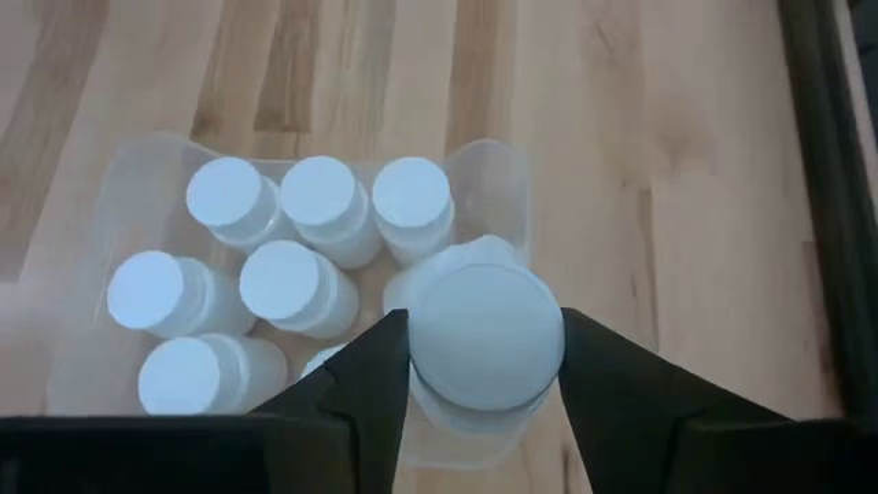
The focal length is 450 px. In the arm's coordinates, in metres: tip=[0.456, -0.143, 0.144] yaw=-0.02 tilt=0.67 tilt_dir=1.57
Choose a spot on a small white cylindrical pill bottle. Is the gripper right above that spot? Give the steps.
Small white cylindrical pill bottle: pixel (483, 340)
Spot straight below the gripper: (482, 326)
Offset right in the picture ≈ -0.001 m
Offset up in the picture ≈ -0.005 m
Picture right, in the arm's axes = (cos(yaw), sin(yaw)) = (cos(-0.02), sin(-0.02)) = (1.000, -0.020)
Picture up, in the arm's axes = (-sin(yaw), cos(yaw)) = (0.020, 1.000)
Move = offset right * picture right + offset up * picture up = -0.001 * (1.000, -0.020) + (-0.005) * (0.020, 1.000) = (-0.001, -0.005) m
Goal = tip + move = (0.456, -0.143) + (-0.001, -0.005) = (0.455, -0.148) m
Length of the move = sqrt((-0.001)^2 + (-0.005)^2) = 0.005 m
Lined up (within 0.02 m)? 0.005 < 0.02, so yes
